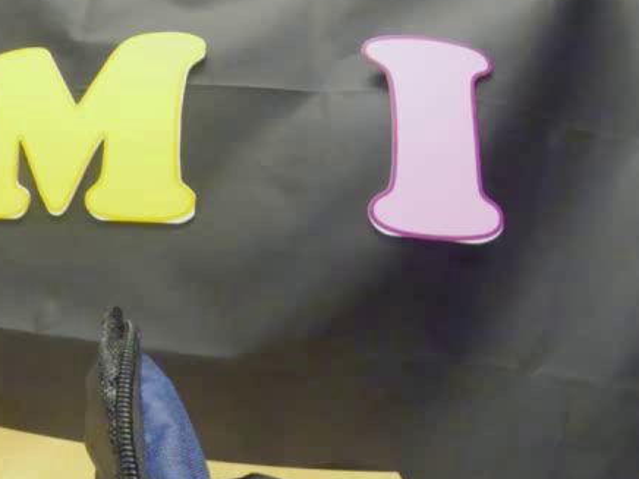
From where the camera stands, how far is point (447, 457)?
584 mm

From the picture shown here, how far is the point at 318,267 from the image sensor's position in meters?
0.559

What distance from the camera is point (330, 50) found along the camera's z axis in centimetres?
60.1

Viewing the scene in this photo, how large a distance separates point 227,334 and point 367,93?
15.07 inches

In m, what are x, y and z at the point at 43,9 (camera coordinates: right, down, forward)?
(-0.382, -0.460, 0.606)

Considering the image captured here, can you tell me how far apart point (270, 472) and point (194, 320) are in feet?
0.851

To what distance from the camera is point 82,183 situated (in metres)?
0.572

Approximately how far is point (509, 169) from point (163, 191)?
0.429 meters

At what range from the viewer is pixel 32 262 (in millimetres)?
556

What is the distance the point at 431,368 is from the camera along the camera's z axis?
1.907 ft

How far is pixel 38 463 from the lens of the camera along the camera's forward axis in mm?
471

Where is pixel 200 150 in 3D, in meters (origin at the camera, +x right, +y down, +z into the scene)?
(-0.139, -0.130, 0.579)

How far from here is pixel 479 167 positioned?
1.840 ft

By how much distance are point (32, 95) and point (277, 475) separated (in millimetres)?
702

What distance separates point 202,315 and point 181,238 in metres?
0.110

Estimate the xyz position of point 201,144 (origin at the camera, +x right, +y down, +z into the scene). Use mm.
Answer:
(-137, -139, 580)

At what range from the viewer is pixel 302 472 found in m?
0.583

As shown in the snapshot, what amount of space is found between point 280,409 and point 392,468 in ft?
0.629
